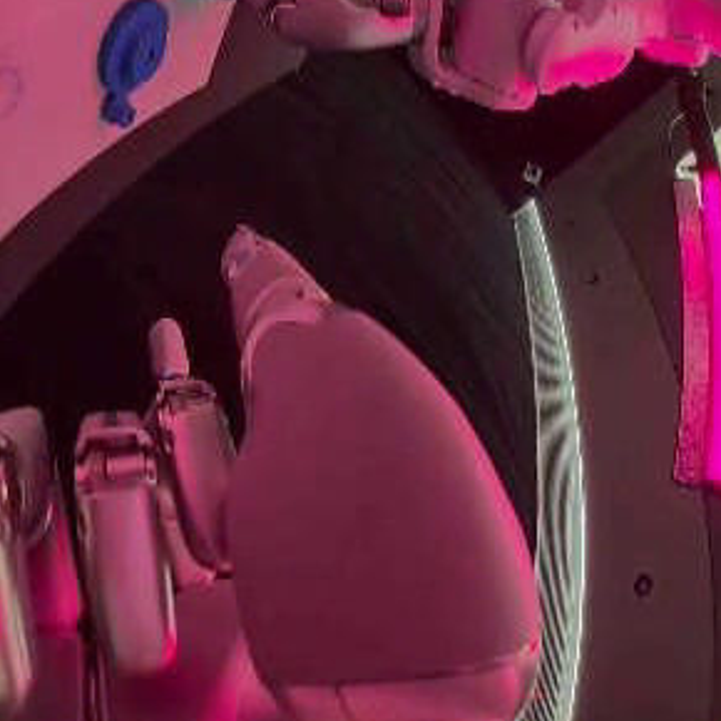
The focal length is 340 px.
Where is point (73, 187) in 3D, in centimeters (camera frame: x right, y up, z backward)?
(-23.0, 12.4, -19.4)

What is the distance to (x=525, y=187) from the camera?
2.447 m

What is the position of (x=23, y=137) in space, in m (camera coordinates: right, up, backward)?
(-0.183, 0.111, -0.108)

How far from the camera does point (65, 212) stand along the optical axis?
19.9 cm

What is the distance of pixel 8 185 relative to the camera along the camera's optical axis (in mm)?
113

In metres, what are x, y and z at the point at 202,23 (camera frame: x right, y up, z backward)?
(-0.123, 0.249, -0.221)

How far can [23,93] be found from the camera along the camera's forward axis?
0.092 m

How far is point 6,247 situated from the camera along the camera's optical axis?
14.1 cm

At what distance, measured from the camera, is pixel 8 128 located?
94 millimetres

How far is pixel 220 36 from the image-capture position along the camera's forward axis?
262 mm

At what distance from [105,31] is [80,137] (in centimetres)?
7.0

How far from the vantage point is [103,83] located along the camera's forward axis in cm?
14.8

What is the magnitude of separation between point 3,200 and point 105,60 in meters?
0.098

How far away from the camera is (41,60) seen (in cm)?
9.2
